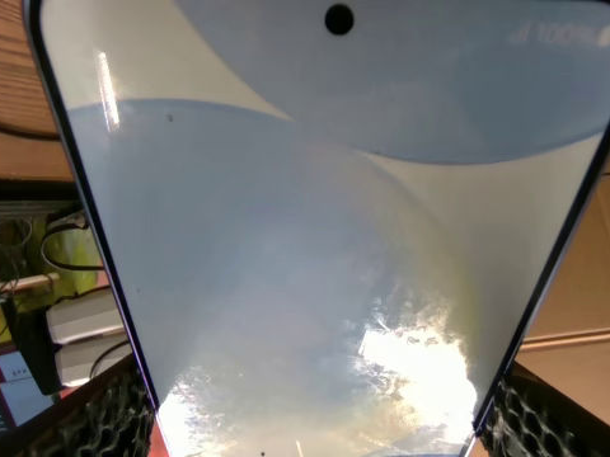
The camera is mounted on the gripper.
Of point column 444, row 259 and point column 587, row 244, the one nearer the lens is point column 444, row 259.
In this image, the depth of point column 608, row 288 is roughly 77 centimetres.
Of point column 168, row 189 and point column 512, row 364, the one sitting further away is point column 512, row 364.
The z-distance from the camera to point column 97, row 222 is 7 centimetres.
